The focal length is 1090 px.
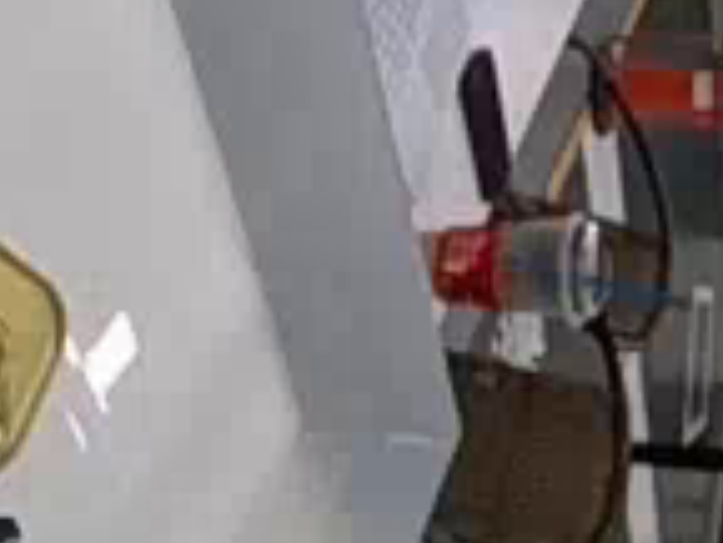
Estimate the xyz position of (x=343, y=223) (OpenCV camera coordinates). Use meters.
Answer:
(-0.006, -0.022, 0.498)

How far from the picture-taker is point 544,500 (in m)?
1.698

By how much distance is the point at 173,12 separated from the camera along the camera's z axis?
460mm

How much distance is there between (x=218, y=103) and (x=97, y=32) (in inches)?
2.84

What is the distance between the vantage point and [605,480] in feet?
5.672

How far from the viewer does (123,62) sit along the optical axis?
0.435 meters

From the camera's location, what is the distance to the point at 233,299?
0.518 meters

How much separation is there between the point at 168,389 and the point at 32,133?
13.4cm

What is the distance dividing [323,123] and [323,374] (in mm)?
143

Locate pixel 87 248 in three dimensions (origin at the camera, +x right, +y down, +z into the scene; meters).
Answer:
(-0.099, -0.010, 0.426)

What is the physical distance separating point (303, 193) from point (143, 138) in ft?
0.256

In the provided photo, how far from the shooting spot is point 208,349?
505 mm

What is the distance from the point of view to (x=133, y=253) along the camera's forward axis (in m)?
0.451

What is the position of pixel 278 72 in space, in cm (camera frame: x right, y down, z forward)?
(-3.3, -8.4, 46.0)

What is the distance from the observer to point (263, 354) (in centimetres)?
54.5

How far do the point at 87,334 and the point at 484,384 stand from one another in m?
1.413

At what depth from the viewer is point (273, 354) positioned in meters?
0.554
